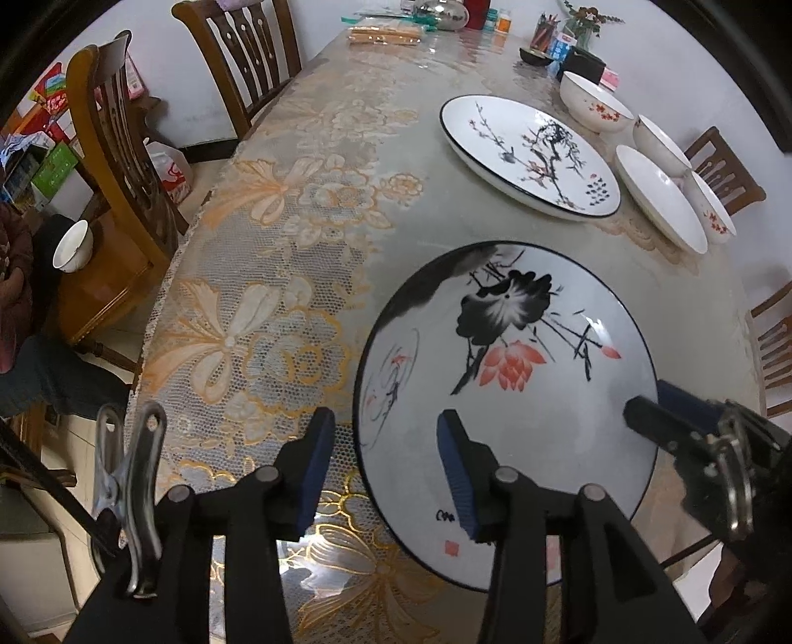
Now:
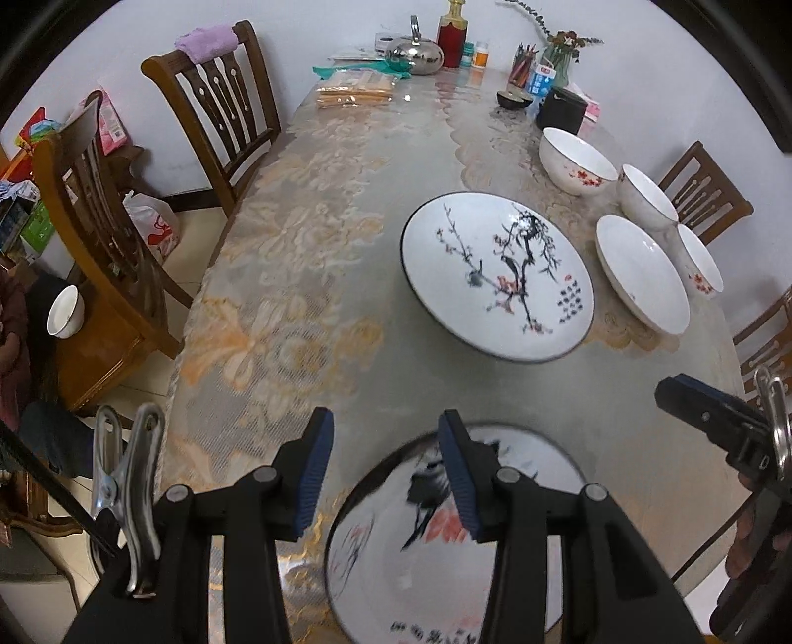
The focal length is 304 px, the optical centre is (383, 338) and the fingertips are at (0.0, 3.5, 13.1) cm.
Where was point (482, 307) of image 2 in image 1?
[517, 177]
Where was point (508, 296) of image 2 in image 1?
[539, 175]
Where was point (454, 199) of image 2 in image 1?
[485, 100]
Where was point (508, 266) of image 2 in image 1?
[537, 156]
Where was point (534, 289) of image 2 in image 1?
[563, 177]
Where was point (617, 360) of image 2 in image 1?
[644, 258]
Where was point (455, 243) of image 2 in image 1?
[487, 132]
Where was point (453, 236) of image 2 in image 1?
[485, 127]
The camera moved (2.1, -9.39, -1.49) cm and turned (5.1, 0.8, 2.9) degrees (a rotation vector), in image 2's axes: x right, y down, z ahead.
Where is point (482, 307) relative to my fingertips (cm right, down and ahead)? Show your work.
Same point in image 1: (517, 177)
Lens distortion: too large to triangulate
Depth ≈ 23.7 cm
Right of the camera ≈ 8.1 cm
Down from the camera ≈ -2.5 cm
From the fingertips = (right, down, depth) - fingertips = (8.1, -2.5, 23.7) - (0.0, 3.5, 13.1) = (8.1, -6.0, 10.6) cm
Between the fingers? no
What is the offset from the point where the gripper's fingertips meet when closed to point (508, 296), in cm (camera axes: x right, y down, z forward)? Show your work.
Same point in image 1: (539, 175)
Lens distortion: too large to triangulate
Depth ≈ 24.2 cm
Right of the camera ≈ 10.6 cm
Down from the camera ≈ -3.6 cm
From the fingertips = (right, down, depth) - fingertips = (10.6, -3.6, 24.2) - (0.0, 3.5, 13.1) = (10.6, -7.1, 11.1) cm
Between the fingers? no
